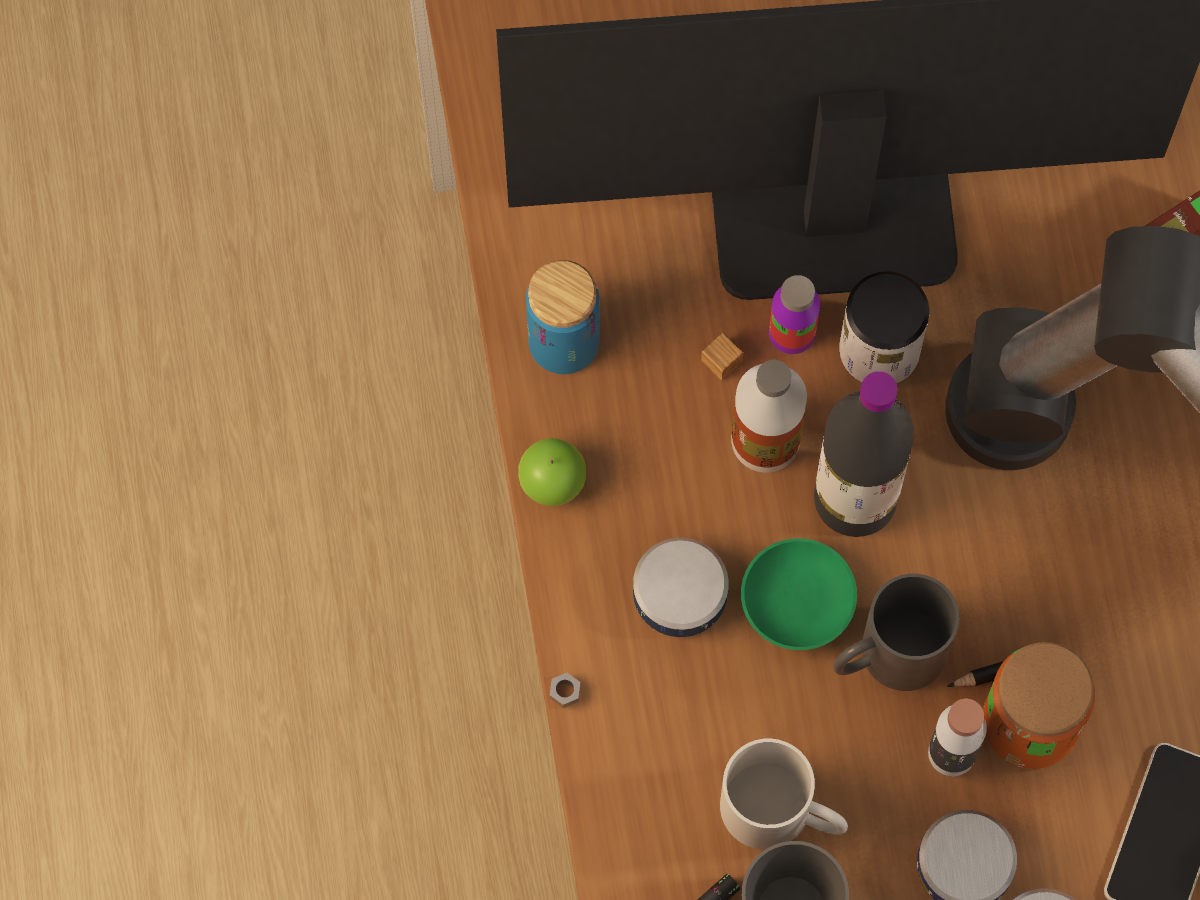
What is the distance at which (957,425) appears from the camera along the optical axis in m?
3.30

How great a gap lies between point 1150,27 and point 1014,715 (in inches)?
23.32

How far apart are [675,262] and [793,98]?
29.3 centimetres

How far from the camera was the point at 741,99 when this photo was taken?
3.13 m

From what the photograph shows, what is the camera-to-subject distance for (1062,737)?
3.14m

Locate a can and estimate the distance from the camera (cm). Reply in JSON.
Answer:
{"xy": [680, 587], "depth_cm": 325.4}

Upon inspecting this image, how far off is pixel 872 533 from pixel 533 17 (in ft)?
1.96

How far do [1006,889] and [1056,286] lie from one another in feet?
1.88

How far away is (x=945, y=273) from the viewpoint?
3372 millimetres

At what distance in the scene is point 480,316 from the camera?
337.2 cm

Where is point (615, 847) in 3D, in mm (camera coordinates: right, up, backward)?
(14, -349, -3217)

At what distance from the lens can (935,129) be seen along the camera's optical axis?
3.23 m

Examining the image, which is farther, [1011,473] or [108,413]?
[108,413]

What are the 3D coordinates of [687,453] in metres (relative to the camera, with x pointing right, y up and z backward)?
(0.079, -0.003, -3.329)

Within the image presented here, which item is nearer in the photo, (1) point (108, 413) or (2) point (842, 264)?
(2) point (842, 264)

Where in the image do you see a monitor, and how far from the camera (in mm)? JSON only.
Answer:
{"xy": [837, 118], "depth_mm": 3128}

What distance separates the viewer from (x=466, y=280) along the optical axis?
13.486 ft

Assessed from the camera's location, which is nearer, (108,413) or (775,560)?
(775,560)

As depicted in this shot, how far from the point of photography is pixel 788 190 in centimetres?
339.8
